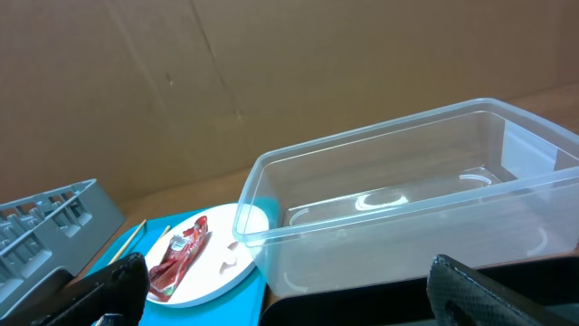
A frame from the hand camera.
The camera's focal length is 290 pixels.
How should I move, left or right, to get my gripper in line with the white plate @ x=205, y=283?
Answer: left
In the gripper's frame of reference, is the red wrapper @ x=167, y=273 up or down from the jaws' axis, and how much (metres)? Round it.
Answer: 0.22 down
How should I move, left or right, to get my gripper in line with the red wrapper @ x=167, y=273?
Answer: left
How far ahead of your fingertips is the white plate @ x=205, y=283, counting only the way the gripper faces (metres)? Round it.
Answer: 0.19
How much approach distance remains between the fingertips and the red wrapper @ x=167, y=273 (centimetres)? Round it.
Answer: 21
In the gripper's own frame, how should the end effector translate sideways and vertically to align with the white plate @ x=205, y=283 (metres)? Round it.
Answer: 0.10 left, then 0.21 down
